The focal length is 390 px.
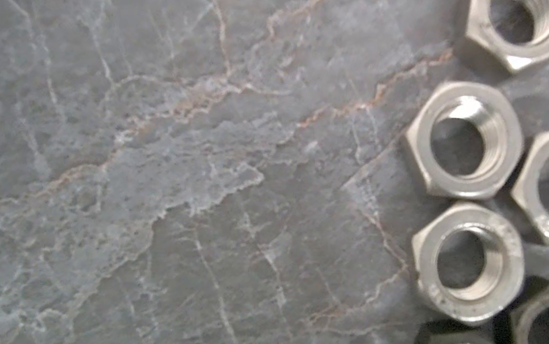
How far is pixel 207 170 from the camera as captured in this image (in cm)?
10.2

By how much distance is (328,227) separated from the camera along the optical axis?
95 millimetres

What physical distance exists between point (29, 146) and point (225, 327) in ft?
0.215

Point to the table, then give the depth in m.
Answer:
[69,180], 0.107 m

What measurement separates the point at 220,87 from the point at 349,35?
0.112 ft

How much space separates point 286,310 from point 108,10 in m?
0.083

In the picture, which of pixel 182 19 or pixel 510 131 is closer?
pixel 510 131

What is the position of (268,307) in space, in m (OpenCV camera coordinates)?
(-0.001, 0.032, 0.096)

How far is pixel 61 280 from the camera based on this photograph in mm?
106

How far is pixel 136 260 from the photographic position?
0.103m

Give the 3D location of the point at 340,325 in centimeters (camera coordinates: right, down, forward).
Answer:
(1.7, 3.6, 9.3)

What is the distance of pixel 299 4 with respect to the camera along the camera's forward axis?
10.2 cm

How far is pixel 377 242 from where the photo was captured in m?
0.093

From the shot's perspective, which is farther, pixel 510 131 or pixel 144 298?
pixel 144 298

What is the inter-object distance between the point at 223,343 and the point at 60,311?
42mm

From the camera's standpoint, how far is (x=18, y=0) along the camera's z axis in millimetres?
114

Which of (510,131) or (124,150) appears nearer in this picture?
(510,131)

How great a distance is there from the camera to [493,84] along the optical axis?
0.091 m
